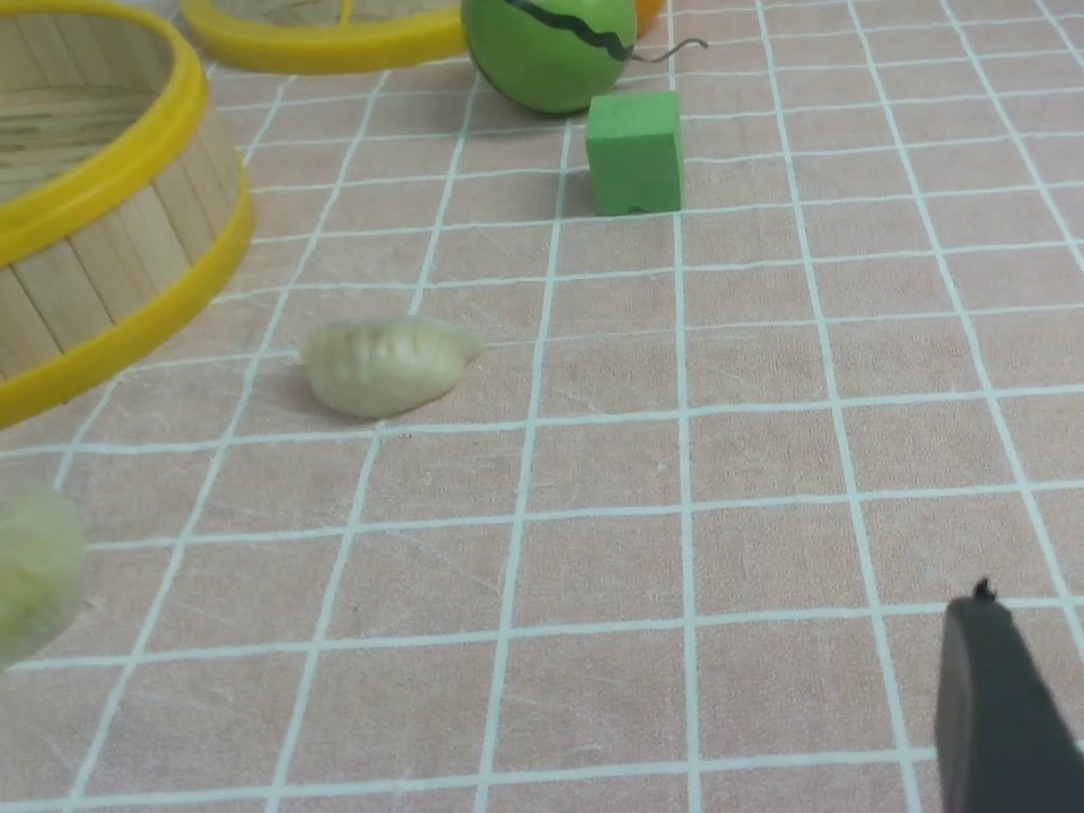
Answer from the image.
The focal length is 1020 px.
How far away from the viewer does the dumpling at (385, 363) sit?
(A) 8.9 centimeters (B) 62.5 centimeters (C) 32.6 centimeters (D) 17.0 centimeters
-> C
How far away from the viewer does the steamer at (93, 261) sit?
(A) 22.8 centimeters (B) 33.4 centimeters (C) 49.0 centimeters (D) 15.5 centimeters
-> B
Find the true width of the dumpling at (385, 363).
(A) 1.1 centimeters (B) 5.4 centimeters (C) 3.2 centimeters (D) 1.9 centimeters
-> C
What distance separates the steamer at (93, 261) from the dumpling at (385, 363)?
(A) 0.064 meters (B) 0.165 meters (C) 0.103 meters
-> C
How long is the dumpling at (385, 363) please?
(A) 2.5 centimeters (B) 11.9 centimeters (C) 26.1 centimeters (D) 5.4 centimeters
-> D
